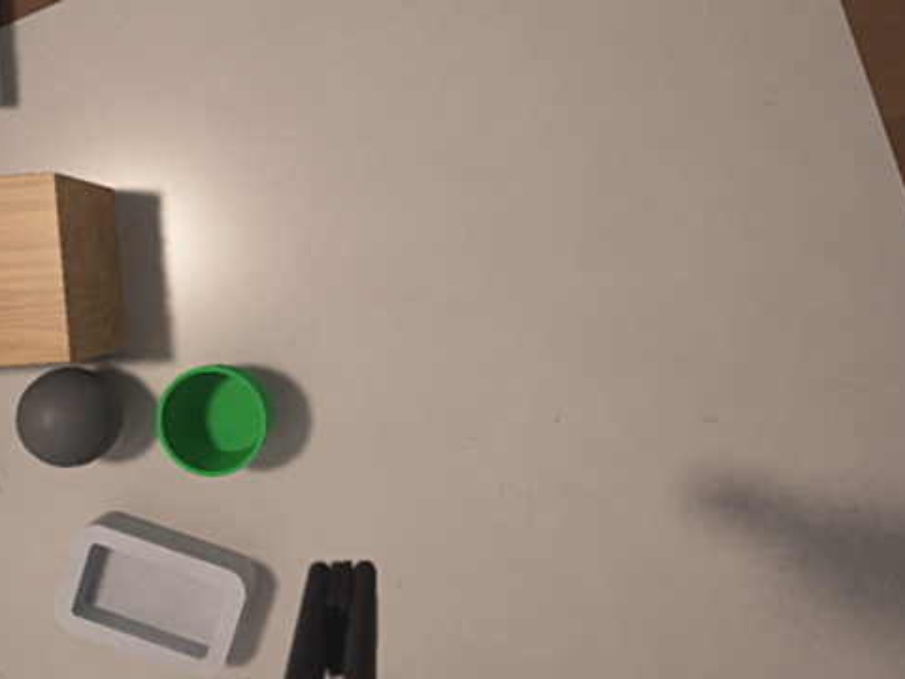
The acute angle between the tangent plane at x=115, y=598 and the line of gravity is 90°.
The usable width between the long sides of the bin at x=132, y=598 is 34 mm.
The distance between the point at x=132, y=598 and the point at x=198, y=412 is 90 mm.
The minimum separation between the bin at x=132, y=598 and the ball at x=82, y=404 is 27 mm.
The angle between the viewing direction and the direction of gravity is 5°.
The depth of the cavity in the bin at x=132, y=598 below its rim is 13 mm.
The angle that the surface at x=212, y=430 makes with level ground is 1°.
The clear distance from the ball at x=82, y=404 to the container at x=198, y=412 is 19 mm.
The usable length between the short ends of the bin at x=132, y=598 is 63 mm.
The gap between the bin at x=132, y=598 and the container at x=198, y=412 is 38 mm.
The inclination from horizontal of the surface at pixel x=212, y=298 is 0°.
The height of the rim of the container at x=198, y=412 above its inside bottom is 27 mm.
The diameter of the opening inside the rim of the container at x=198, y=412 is 42 mm.
